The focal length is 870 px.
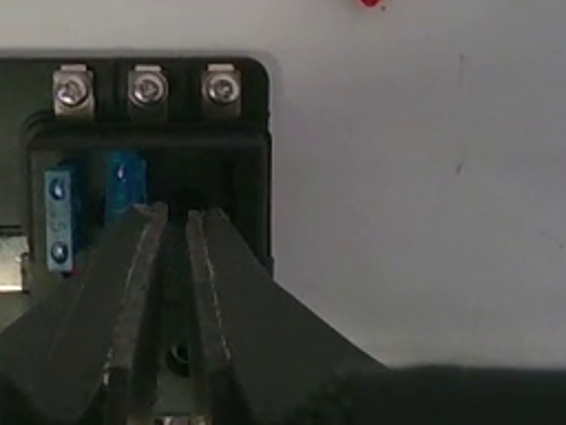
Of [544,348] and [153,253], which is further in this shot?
[544,348]

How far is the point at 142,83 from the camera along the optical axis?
0.570 ft

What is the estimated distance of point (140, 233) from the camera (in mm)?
129

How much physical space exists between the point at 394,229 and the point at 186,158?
54 mm

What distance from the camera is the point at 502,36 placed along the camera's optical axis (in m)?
0.190

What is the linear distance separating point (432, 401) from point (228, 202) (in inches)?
5.33

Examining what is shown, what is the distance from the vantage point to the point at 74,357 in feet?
0.267

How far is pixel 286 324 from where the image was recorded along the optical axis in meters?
0.094

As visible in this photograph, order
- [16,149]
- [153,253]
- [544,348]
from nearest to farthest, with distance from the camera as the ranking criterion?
[153,253]
[16,149]
[544,348]

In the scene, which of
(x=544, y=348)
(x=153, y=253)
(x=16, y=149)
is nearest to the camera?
(x=153, y=253)

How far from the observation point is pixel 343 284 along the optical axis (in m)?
0.198

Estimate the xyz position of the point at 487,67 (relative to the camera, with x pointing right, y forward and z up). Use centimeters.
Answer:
(4.4, 19.1, 3.2)

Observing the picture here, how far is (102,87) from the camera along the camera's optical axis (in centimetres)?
17.6

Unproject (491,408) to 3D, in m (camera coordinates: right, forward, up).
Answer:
(0.008, 0.035, -0.007)

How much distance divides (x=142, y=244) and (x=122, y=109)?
0.199 ft

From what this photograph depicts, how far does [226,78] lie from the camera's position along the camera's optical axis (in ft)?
0.579

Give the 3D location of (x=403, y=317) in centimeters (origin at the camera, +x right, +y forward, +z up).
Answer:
(2.6, 20.1, -2.3)

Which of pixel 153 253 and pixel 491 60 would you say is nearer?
pixel 153 253

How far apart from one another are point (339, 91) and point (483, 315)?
0.198ft

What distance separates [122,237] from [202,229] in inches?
0.56

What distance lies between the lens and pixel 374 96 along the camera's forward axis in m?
0.189

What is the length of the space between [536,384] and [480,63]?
16.3cm
